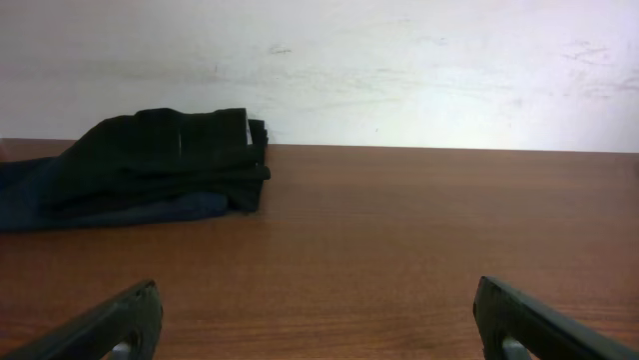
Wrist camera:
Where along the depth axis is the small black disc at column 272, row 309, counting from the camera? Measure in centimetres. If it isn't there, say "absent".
absent
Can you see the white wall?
yep
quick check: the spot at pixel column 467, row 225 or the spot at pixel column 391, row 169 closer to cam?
In the depth comparison of the spot at pixel column 467, row 225 and the spot at pixel column 391, row 169, the closer one is the spot at pixel column 467, row 225.
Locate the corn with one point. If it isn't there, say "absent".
absent
